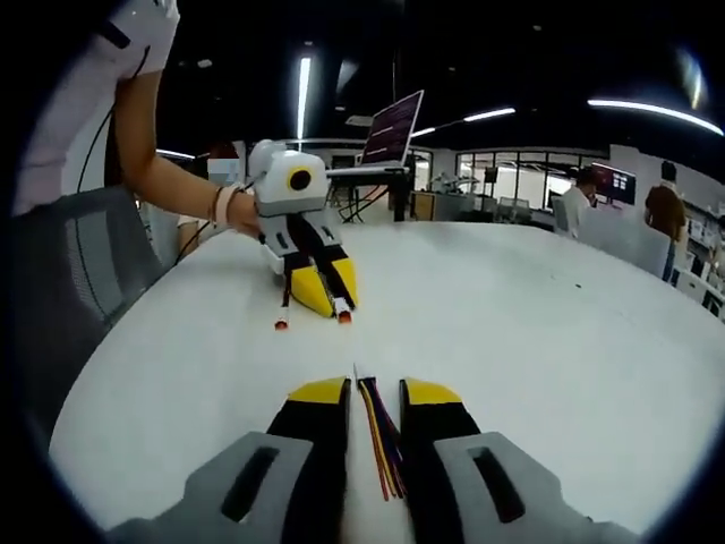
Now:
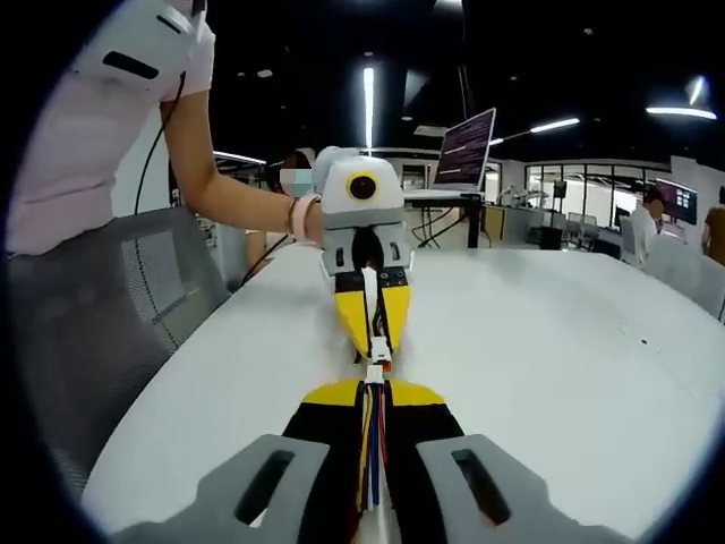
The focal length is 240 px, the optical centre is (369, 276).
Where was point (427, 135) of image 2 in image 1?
[359, 125]
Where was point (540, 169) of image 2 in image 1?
[472, 157]
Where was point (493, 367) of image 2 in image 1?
[422, 306]
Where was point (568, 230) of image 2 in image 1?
[499, 213]
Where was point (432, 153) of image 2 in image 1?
[362, 143]
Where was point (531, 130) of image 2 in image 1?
[465, 119]
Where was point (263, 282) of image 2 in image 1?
[197, 260]
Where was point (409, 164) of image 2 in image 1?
[339, 155]
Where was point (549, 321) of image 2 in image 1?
[477, 272]
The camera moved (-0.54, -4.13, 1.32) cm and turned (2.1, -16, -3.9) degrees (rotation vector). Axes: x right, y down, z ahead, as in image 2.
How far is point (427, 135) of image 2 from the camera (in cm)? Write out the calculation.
Same point in image 1: (359, 125)
Lens distortion: too large to triangulate
Estimated depth ≈ 457.9 cm
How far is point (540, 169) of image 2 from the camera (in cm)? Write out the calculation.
Same point in image 1: (472, 157)
Lens distortion: too large to triangulate
Estimated depth ≈ 449.5 cm
